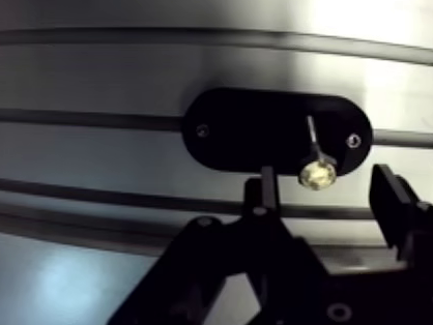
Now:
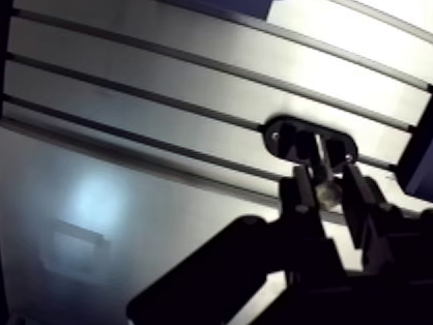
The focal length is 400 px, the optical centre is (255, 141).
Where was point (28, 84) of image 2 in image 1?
out of view
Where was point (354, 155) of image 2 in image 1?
[365, 135]
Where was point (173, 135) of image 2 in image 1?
[54, 169]
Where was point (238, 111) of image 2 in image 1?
[134, 103]
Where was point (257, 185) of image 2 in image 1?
hidden
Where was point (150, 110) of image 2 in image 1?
[13, 137]
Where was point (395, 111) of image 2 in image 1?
[418, 34]
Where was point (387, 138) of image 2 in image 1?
[419, 87]
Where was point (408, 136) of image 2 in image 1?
out of view
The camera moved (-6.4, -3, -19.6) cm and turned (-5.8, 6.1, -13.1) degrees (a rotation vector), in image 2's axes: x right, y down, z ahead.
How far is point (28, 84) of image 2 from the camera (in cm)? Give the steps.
In image 1: out of view, so can't triangulate
Depth by eye ≈ 38.3 cm
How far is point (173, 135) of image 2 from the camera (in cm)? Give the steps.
In image 1: (54, 169)
Lens distortion: too large to triangulate
Depth by eye ≈ 41.2 cm
